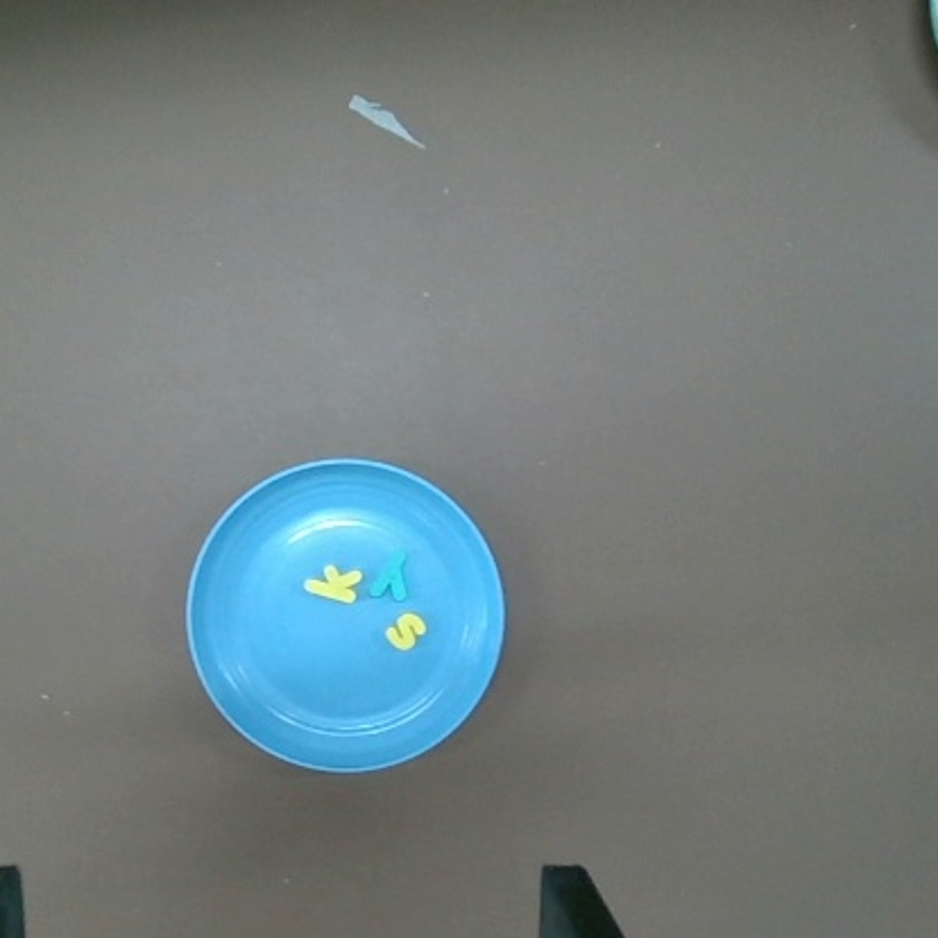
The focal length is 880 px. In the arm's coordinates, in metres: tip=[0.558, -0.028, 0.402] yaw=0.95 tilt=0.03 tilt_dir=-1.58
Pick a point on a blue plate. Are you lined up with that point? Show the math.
Blue plate: at (345, 599)
Spot straight below the gripper: (342, 584)
Gap right in the image ≈ 0.002 m
Gap up in the image ≈ -0.010 m
Image right, in the arm's axes = (cos(yaw), sin(yaw)) = (cos(0.95), sin(0.95)) = (0.582, 0.813)
Image up, in the arm's axes = (-sin(yaw), cos(yaw)) = (-0.813, 0.582)
Move = gap right × image right + gap up × image up = 0.002 × (0.582, 0.813) + (-0.010) × (-0.813, 0.582) = (0.009, -0.004) m
Goal = tip + move = (0.558, -0.028) + (0.009, -0.004) = (0.567, -0.032) m
Distance to move = √(0.009² + (-0.004)²) = 0.010 m
Lined up (within 0.02 m)? 0.010 < 0.02, so yes
